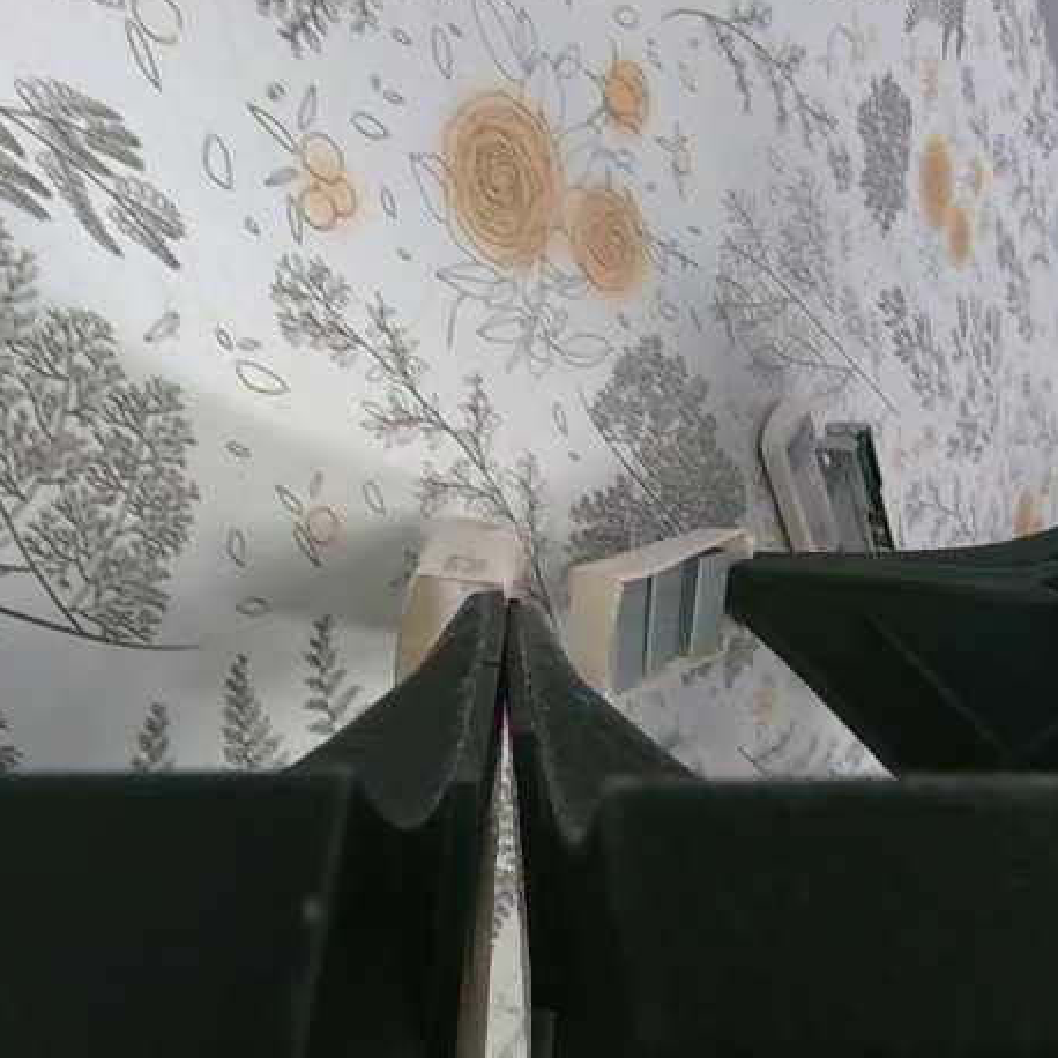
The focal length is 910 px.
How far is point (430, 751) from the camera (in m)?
0.08
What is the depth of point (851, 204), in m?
0.35
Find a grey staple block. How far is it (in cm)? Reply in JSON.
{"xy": [631, 624], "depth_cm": 20.7}
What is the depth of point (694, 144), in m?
0.27
